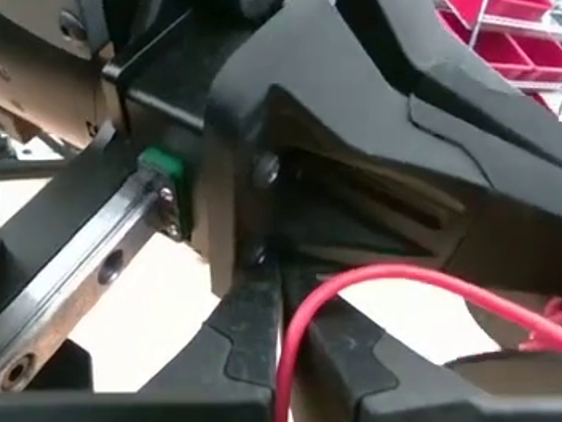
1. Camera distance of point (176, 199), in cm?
8.8 centimeters.
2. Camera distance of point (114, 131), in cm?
9.0 centimeters.
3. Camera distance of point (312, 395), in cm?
7.8 centimeters.
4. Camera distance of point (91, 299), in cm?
8.6 centimeters.
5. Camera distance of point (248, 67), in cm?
7.4 centimeters.
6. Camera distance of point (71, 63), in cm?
9.3 centimeters.
